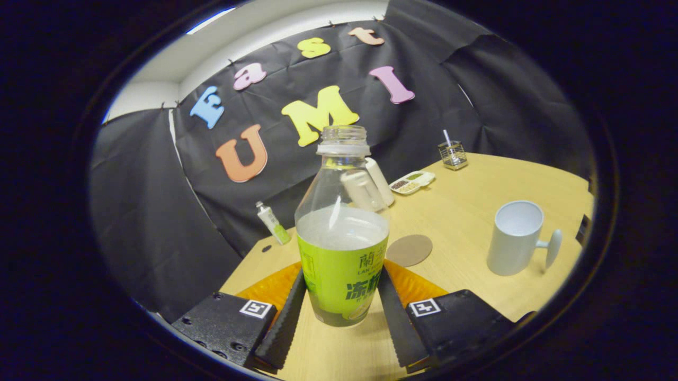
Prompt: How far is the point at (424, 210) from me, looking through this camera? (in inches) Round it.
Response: 16 in

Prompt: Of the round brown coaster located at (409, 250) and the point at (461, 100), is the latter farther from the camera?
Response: yes

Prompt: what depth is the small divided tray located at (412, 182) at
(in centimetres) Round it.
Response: 60 cm

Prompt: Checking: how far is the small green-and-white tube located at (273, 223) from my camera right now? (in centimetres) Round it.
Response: 58 cm

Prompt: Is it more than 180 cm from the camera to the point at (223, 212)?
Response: no

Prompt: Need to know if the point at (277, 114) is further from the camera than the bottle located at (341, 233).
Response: yes

